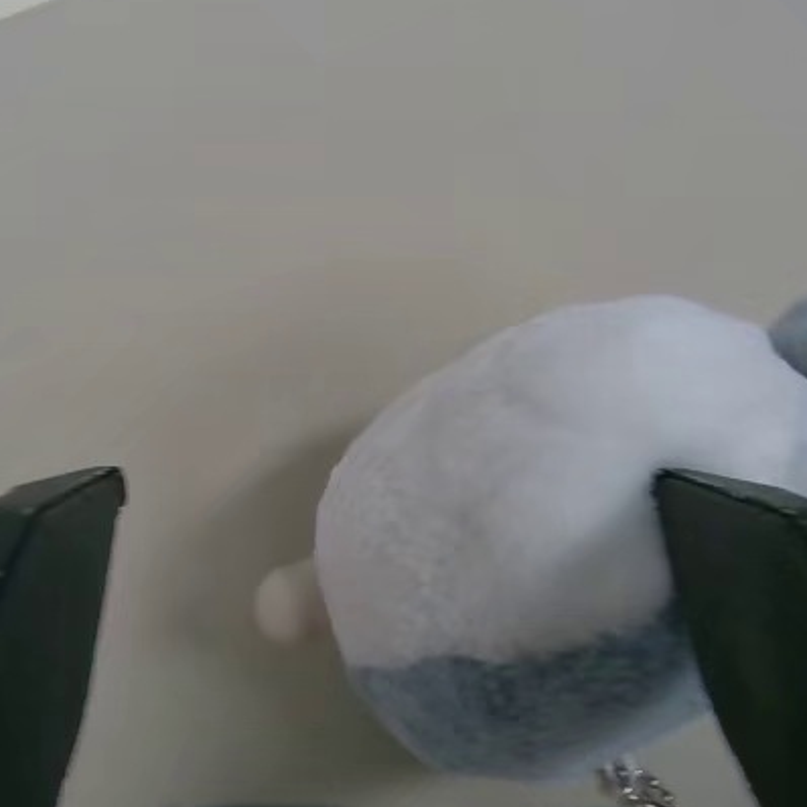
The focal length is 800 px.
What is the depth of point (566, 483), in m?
0.098
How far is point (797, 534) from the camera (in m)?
0.073
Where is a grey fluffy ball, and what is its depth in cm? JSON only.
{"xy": [568, 528], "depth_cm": 9.6}
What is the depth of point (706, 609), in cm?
8.7
